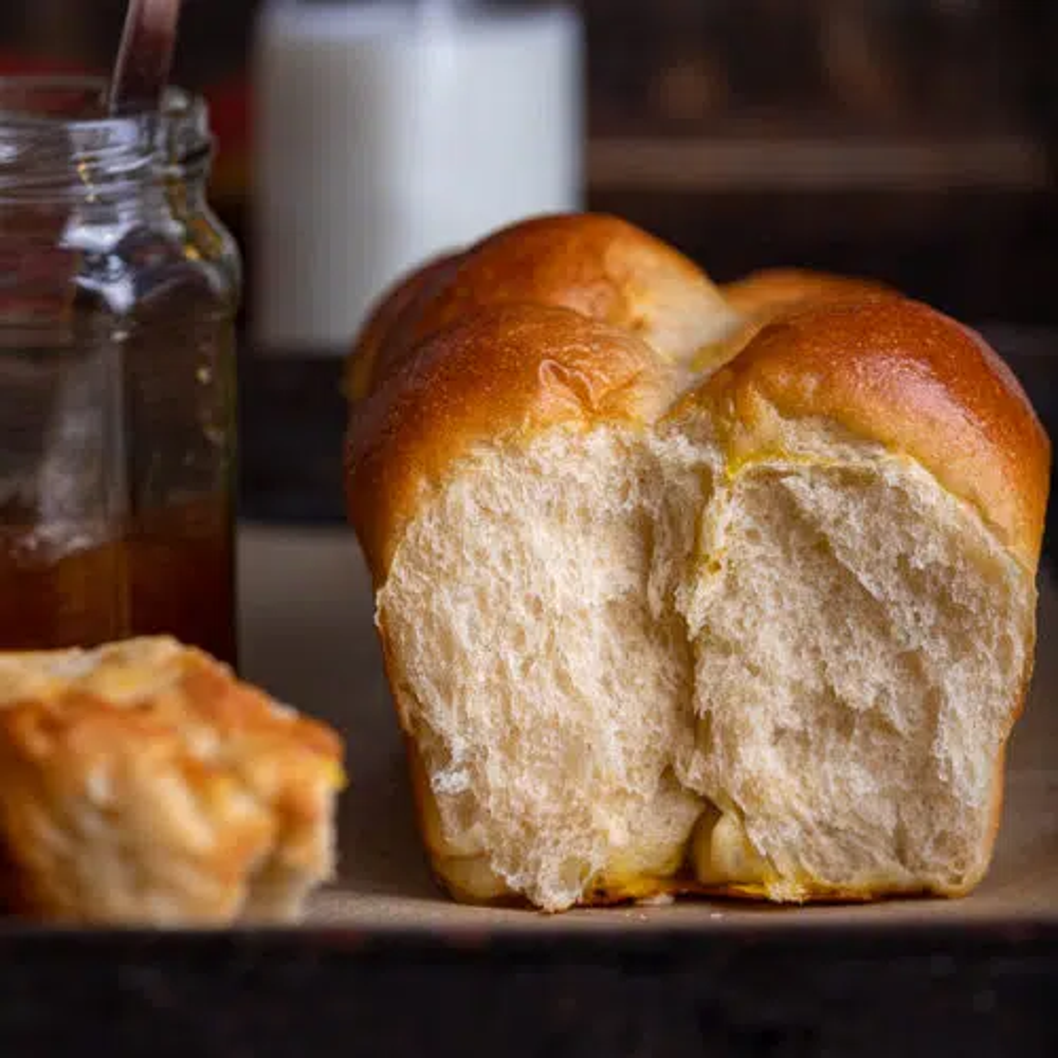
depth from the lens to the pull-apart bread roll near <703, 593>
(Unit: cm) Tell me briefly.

52.4 centimetres, roughly.

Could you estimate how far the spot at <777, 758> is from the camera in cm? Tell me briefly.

Approximately 53.4 centimetres.

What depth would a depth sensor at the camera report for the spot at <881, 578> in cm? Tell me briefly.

Roughly 52.2 centimetres.

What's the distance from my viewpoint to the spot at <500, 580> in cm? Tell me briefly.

52.6 centimetres, roughly.

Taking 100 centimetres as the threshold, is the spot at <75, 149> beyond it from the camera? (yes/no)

no

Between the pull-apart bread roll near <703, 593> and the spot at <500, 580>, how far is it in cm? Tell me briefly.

Around 3.4 centimetres.

